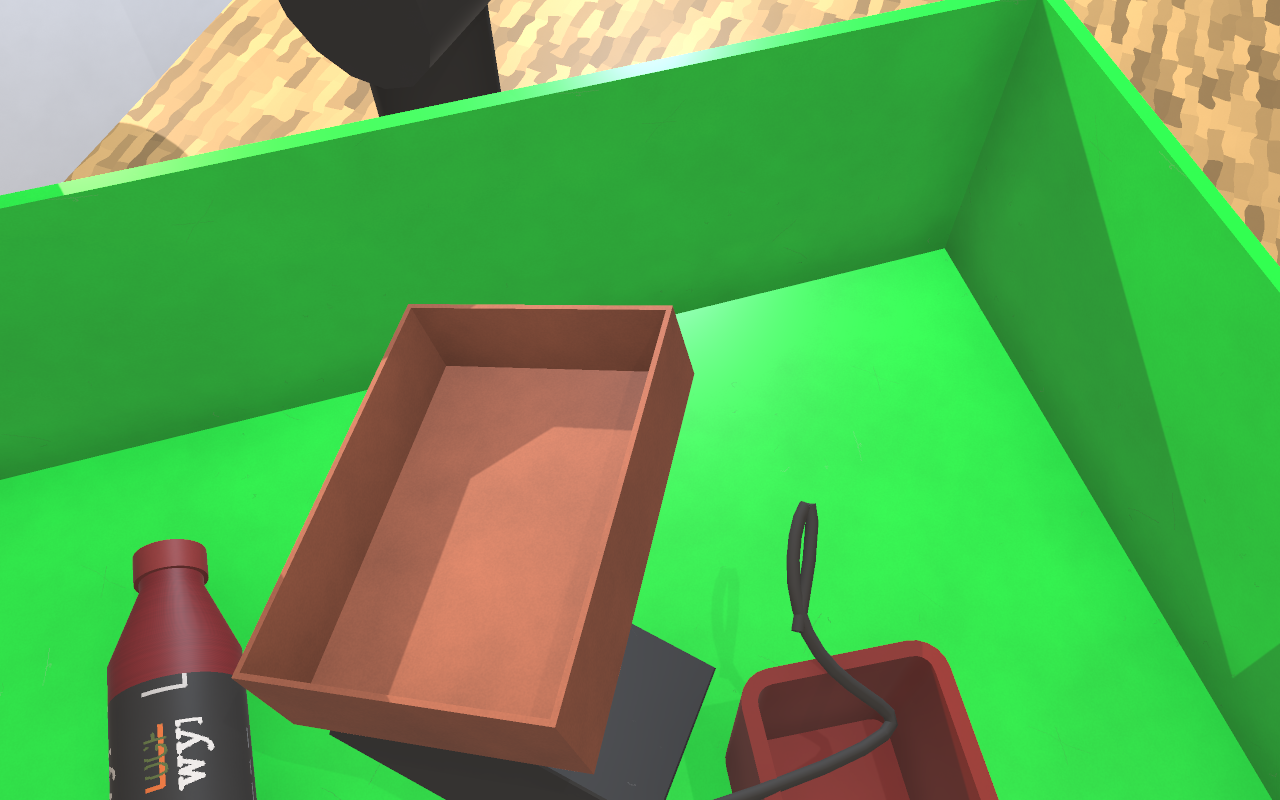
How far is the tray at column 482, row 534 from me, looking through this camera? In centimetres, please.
It's roughly 37.6 cm from the lens.
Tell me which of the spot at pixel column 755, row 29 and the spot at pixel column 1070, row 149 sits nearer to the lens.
The spot at pixel column 1070, row 149.
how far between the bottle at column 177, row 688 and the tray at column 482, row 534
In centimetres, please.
They're about 14.0 cm apart.
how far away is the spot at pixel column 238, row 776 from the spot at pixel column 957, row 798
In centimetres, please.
About 26.9 cm apart.
